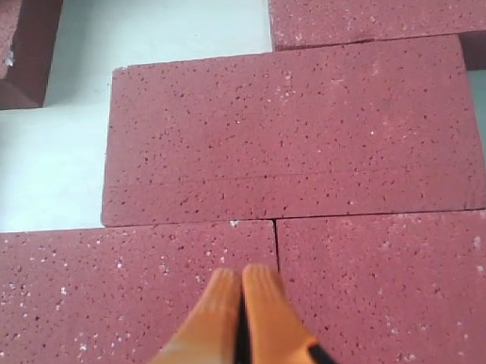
**Where does the brick at (427, 302) sit laterally compared with the fingertips?**
The side offset from the fingertips to the brick at (427, 302) works out to 10.0 centimetres to the right.

